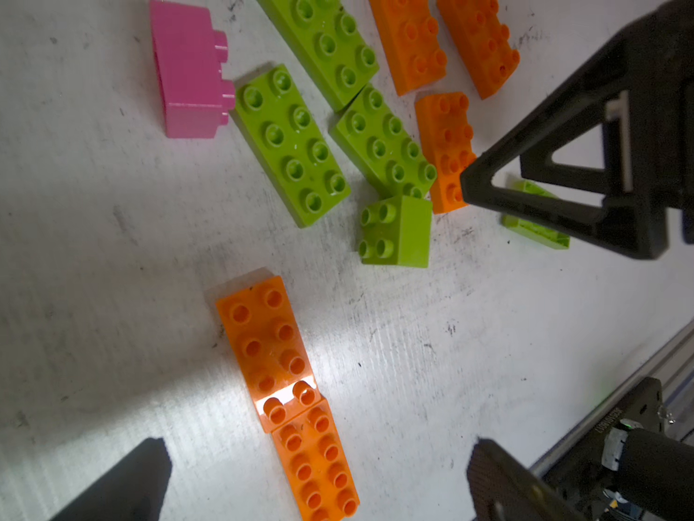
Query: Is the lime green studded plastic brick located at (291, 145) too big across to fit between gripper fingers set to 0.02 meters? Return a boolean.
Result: True
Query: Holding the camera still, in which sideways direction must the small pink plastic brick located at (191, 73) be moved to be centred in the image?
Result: Right.
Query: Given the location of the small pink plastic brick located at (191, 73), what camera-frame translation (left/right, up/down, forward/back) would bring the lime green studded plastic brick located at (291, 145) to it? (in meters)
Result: Left 0.031 meters / up 0.008 meters / back 0.038 meters.
